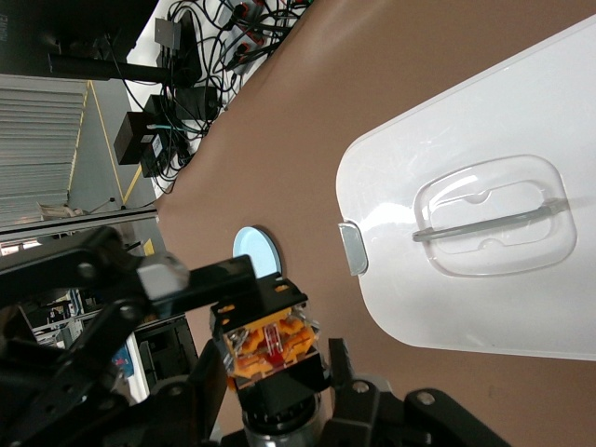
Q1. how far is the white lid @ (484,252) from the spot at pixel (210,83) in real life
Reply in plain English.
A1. The 3D distance between the spot at pixel (210,83) and the white lid @ (484,252) comes to 0.802 m.

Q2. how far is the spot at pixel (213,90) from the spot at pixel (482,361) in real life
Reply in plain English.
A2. The 3D distance between the spot at pixel (482,361) and the spot at pixel (213,90) comes to 0.816 m.

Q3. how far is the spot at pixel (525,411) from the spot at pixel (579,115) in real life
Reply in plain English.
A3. The 3D distance between the spot at pixel (579,115) and the spot at pixel (525,411) comes to 0.387 m.

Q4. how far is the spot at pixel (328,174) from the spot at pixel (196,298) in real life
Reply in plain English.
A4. The 3D distance between the spot at pixel (196,298) and the spot at pixel (328,174) comes to 0.512 m.

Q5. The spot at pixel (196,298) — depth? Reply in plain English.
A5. In this image, the depth of the spot at pixel (196,298) is roughly 0.169 m.

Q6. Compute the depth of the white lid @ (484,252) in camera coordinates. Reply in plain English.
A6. In camera coordinates, the white lid @ (484,252) has a depth of 0.316 m.

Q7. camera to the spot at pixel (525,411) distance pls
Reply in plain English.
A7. Along the camera's viewing axis, the spot at pixel (525,411) is 0.455 m out.

